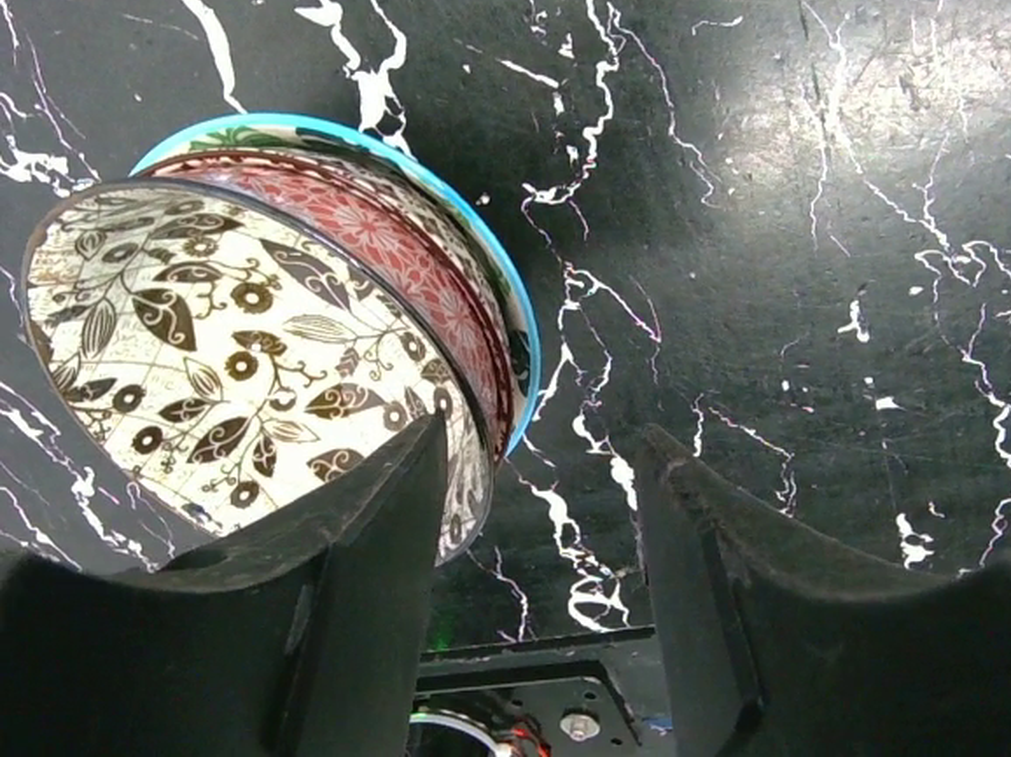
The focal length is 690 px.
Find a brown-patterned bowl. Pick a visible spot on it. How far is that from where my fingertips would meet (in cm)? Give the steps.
Where the fingertips would meet: pixel (538, 429), depth ~ 14.9 cm
Brown-patterned bowl: pixel (235, 359), depth ~ 19.6 cm
Forward = object depth - fingertip depth = 19.6 - 14.9 = 4.7 cm
Right of the fingertips ~ -8.8 cm
Down from the fingertips ~ -1.4 cm
Total distance = sqrt(forward**2 + right**2 + down**2) = sqrt(4.7**2 + (-8.8)**2 + (-1.4)**2) = 10.1 cm
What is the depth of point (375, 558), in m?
0.089
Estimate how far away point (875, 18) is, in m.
0.175
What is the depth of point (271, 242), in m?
0.181
